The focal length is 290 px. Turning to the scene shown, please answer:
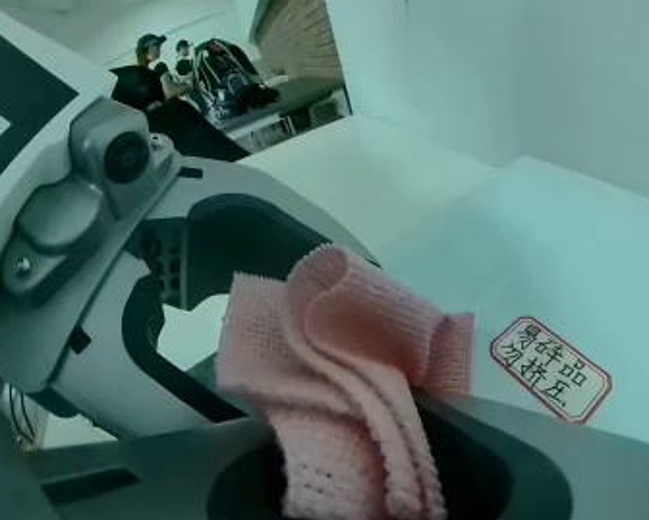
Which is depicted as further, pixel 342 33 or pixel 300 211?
pixel 342 33

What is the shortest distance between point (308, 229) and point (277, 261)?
0.027 metres

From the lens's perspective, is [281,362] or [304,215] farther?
[304,215]

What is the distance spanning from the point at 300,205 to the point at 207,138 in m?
1.308

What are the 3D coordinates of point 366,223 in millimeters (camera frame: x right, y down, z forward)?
(52, -47, 367)

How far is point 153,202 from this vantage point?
4.64 inches

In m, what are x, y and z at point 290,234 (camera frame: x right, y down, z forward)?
(-0.016, -0.012, 0.139)

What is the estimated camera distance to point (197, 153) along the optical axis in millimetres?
1246

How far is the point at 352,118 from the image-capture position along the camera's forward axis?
64.7 cm

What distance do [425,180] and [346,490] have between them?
395 mm

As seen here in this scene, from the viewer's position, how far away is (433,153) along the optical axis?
444mm

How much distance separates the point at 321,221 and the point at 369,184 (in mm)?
307

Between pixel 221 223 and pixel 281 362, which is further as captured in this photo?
pixel 221 223

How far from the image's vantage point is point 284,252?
0.147 metres

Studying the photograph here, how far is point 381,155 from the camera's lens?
480 millimetres

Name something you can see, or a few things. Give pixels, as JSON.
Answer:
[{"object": "cloth", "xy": [335, 366]}, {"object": "label", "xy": [549, 370]}]

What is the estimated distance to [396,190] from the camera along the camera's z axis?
39.8cm

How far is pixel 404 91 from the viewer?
478 mm
